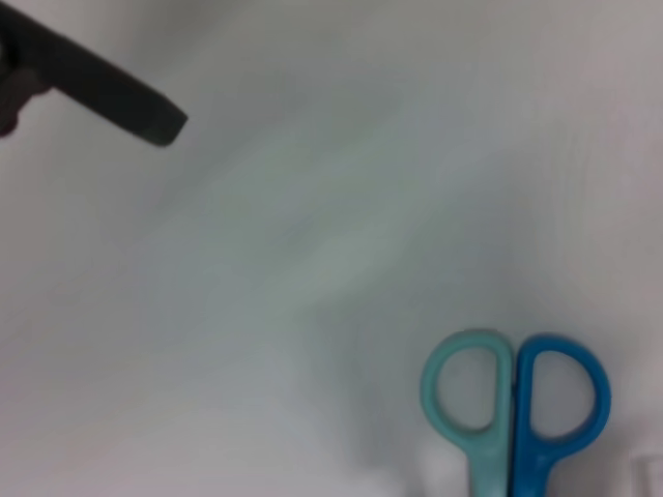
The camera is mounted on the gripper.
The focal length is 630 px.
Operator: Could you estimate how far pixel (404, 309) is from the camera? Roughly is fine.
Robot: 19 cm
Operator: How far off is pixel (372, 161) from whoever took this picture? Roughly is fine.
Robot: 20 cm
Operator: depth of pixel (623, 429)
Roughly is fine.
Robot: 18 cm
Operator: Range to pixel (620, 30)? Roughly is fine.
Robot: 18 cm
Operator: From where this photo was taken, how far away is pixel (288, 291)? Roughly is fine.
Robot: 20 cm
Operator: Checking: how far is pixel (337, 151) from my camera right now? Roughly is fine.
Robot: 20 cm
Operator: More than 50 cm between the camera and pixel (254, 151)? (yes/no)
Robot: no
Operator: Estimate the distance that separates pixel (620, 30) and pixel (404, 309). Roughly is fine.
Robot: 10 cm
